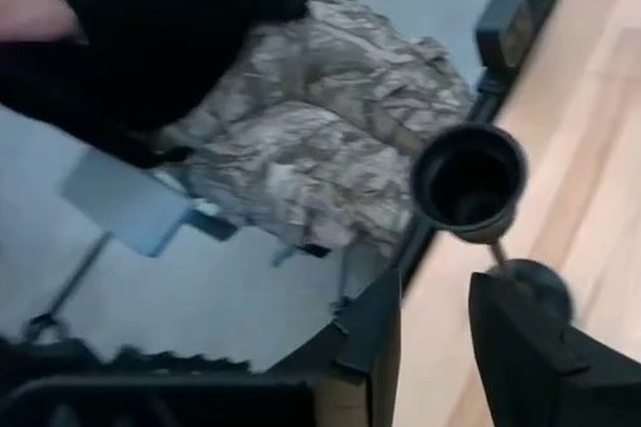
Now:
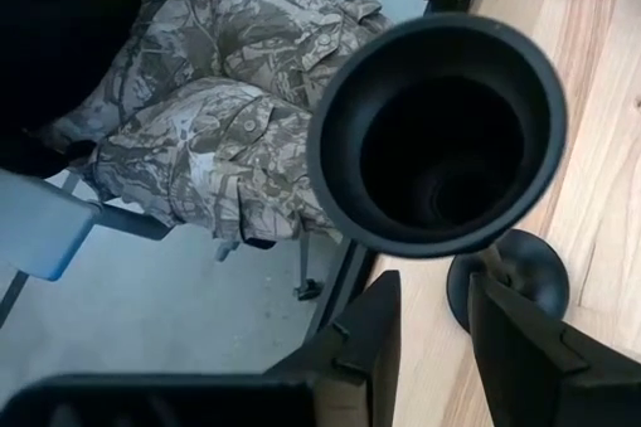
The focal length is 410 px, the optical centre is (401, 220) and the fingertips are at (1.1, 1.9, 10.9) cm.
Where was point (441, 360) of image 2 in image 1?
[455, 366]
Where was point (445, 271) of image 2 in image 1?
[468, 290]
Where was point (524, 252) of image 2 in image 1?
[540, 280]
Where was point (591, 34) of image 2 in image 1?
[616, 109]
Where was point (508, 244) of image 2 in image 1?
[526, 271]
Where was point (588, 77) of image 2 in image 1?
[611, 144]
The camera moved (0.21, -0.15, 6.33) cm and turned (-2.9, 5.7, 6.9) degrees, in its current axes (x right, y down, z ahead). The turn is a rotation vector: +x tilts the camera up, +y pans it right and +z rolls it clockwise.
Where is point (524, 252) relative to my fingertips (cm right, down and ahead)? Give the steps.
Same point in image 1: (540, 280)
Lens distortion: small
With the camera's turn undone = (540, 280) rotated by (2.9, -5.7, -6.9) degrees = (500, 243)
Shift in x = 500 - 524 = -24 px
Pixels from centre = 500 - 401 = 99 px
Depth = (focal length × move right - pixels from centre × move ahead) / shift = (410 × 0.21 - 99 × 6.33) / (-24) = (86.1 - 626.67) / (-24) = -540.57 / (-24) = 22.5 cm
Right of the camera = (x - centre x) × depth / focal length = (524 - 401) × 22.5 / 410 = 6.8 cm
Down from the camera = (y - centre y) × depth / focal length = (252 - 220) × 22.5 / 410 = 1.8 cm
Offset = (right, down, depth) - fingertips = (6.8, 1.8, 22.5) - (1.1, 1.9, 10.9) = (5.7, -0.1, 11.6) cm
Between the fingers? no
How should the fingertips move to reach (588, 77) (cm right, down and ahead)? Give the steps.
Same point in image 1: (611, 144)
Lens distortion: small
With the camera's turn undone = (611, 144) rotated by (2.9, -5.7, -6.9) degrees = (553, 104)
Shift in x = 553 - 588 = -35 px
Pixels from centre = 553 - 401 = 152 px
Depth = (focal length × move right - pixels from centre × move ahead) / shift = (410 × 0.21 - 152 × 6.33) / (-35) = (86.1 - 962.16) / (-35) = -876.06 / (-35) = 25.0 cm
Right of the camera = (x - centre x) × depth / focal length = (588 - 401) × 25.0 / 410 = 11.4 cm
Down from the camera = (y - centre y) × depth / focal length = (77 - 220) × 25.0 / 410 = -8.7 cm
Offset = (right, down, depth) - fingertips = (11.4, -8.7, 25.0) - (1.1, 1.9, 10.9) = (10.3, -10.6, 14.1) cm
Between the fingers? no
